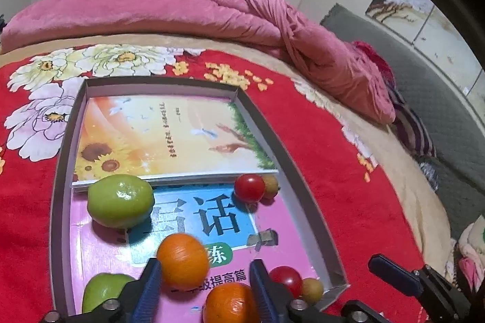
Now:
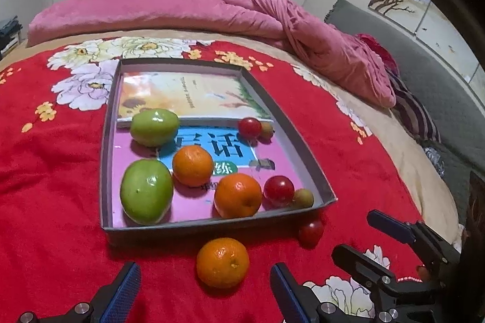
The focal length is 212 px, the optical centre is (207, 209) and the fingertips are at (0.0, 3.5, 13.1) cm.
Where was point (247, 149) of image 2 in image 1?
[245, 218]
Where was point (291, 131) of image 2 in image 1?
[300, 187]
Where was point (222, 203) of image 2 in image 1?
out of view
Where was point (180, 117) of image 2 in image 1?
[156, 179]
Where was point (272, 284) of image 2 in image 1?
out of view
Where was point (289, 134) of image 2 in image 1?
[297, 191]
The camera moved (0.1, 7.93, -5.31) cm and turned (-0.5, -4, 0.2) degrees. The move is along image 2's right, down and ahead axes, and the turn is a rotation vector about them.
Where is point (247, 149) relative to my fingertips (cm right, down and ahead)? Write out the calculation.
Match in image 1: (245, 218)
Lens distortion: small
With the camera's turn undone = (245, 218) rotated by (0.5, 4, -0.2) degrees = (261, 216)
Parallax in y = 216 − 149 = 67 px
Pixels from centre = 216 − 209 = 7 px
Depth = (focal length × move down − pixels from centre × move ahead) / parallax = (212 × 7.93 − 7 × (-5.31)) / 67 = (1681.16 − (-37.17)) / 67 = 1718.33 / 67 = 25.6 cm
Right of the camera ≈ 5.1 cm
Down from the camera ≈ -7.6 cm
From the fingertips = (right, down, depth) − fingertips = (5.1, -7.6, 25.6) − (0.0, 3.5, 13.1) = (5.1, -11.1, 12.5) cm
Is that point where the fingertips would close? no
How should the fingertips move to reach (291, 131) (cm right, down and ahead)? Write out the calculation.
Match in image 1: (300, 187)
Lens distortion: too large to triangulate
Depth ≈ 25.6 cm
Right of the camera ≈ 11.2 cm
Down from the camera ≈ -10.6 cm
From the fingertips = (right, down, depth) − fingertips = (11.2, -10.6, 25.6) − (0.0, 3.5, 13.1) = (11.2, -14.1, 12.5) cm
Is that point where the fingertips would close? no
